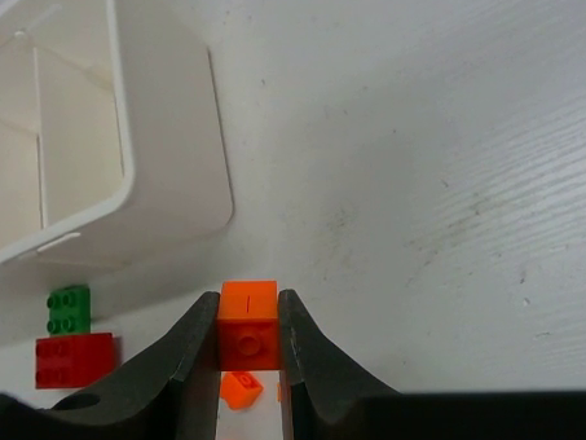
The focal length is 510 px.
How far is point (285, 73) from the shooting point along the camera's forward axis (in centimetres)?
29.0

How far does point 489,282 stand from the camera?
0.726 ft

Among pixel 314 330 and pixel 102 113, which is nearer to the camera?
pixel 314 330

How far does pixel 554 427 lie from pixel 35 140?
41.3 centimetres

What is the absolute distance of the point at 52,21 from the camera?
281 millimetres

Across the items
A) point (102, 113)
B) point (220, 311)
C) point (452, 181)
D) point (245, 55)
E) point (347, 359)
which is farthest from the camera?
point (102, 113)

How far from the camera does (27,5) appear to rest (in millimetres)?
269

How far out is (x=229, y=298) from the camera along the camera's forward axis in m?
0.140

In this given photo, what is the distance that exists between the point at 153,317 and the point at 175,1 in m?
0.209

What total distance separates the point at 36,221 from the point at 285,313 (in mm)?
299

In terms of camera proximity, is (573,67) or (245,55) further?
(245,55)

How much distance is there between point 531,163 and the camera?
22.2 cm

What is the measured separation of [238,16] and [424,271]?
0.192 meters

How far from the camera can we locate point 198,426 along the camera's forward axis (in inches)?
4.34

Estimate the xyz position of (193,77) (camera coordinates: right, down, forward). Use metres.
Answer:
(-0.056, -0.079, 0.284)

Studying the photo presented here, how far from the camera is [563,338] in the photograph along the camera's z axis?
205mm

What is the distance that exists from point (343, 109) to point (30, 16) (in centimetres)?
17.9

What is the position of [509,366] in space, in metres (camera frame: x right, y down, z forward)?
(0.089, 0.061, 0.212)

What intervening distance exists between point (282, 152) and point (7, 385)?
276 millimetres

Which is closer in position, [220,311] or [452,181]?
[220,311]

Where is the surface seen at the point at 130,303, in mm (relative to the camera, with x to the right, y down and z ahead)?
(-104, 53, 319)

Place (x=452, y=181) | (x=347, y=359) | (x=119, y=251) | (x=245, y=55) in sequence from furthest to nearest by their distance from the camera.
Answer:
(x=245, y=55) > (x=119, y=251) > (x=452, y=181) > (x=347, y=359)

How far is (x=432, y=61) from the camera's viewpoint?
0.250m
